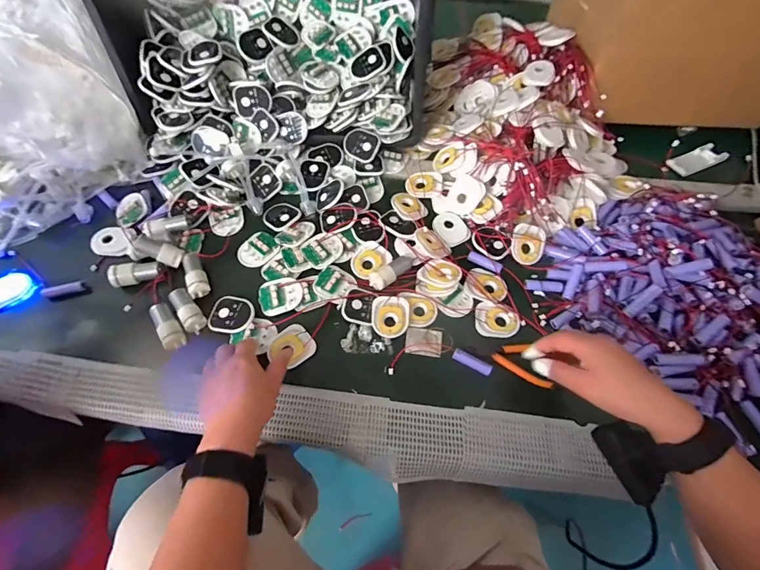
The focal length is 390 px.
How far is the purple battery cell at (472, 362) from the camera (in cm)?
48.9
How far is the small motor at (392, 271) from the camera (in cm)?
54.2
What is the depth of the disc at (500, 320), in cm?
52.1
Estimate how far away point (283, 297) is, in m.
0.520
